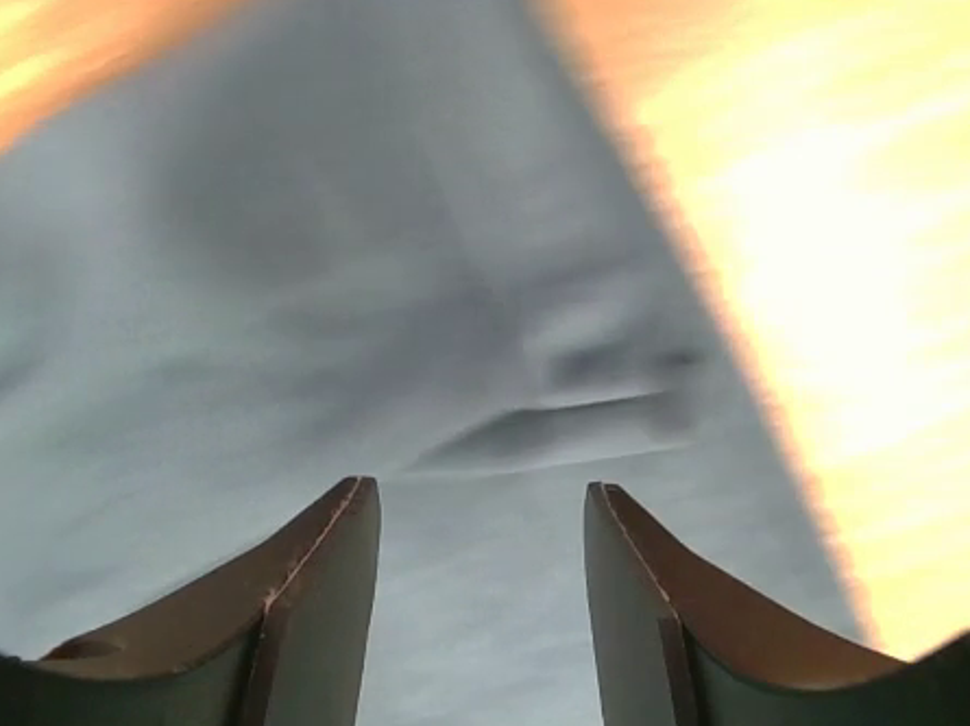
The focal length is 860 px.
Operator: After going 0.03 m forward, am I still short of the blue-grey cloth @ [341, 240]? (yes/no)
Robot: yes
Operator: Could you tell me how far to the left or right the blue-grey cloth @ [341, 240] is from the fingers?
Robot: left 0.030 m
